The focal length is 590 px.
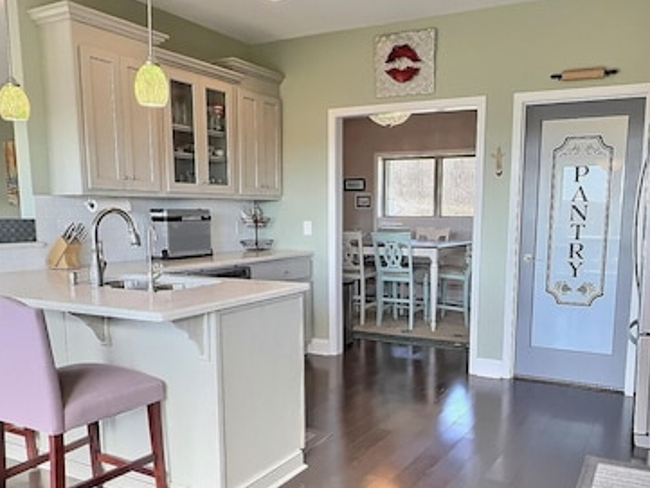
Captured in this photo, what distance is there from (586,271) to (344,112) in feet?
7.63

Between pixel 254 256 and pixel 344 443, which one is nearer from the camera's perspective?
pixel 344 443

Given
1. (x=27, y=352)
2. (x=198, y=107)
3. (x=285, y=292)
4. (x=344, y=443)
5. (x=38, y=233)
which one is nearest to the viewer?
(x=27, y=352)

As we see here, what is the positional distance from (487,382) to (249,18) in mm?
3316

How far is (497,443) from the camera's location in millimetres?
3124

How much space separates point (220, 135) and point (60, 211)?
1.43 m

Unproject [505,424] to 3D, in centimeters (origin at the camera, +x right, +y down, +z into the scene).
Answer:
(108, 108, 342)

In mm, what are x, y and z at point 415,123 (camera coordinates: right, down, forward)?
(1260, -1640, 8330)

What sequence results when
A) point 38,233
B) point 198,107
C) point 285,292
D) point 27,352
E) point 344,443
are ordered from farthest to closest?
point 198,107
point 38,233
point 344,443
point 285,292
point 27,352

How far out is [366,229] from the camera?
878 cm

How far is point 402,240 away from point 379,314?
35.4 inches

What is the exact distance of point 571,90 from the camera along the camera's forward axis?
4118mm

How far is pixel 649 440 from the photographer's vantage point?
119 inches

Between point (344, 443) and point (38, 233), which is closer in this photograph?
point (344, 443)

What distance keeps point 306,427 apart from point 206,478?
110 centimetres

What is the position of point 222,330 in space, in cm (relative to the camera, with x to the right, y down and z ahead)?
(-40, 35, 237)

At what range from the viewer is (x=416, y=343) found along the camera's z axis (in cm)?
555

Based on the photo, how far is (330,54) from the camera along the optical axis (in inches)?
203

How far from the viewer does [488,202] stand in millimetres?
4461

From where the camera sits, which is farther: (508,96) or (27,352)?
(508,96)

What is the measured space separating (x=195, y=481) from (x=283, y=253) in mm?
2864

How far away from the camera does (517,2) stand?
4.30 m

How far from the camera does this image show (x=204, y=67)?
4.60 m
